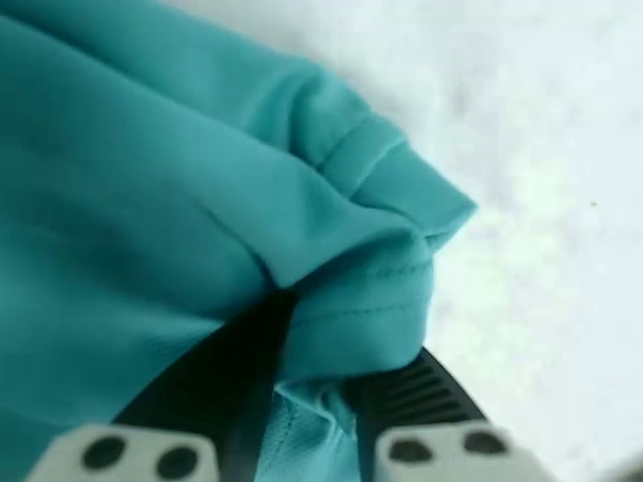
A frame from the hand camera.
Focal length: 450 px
For the surface at [489, 461] versus the surface at [270, 380], the deeper object is the surface at [270, 380].
Judging by eye, the surface at [477, 467] is 7.0 cm from the camera.
Seen from the camera, the surface at [251, 310] lies at a depth of 11.7 cm.
The depth of the surface at [265, 365] is 10.0 cm.
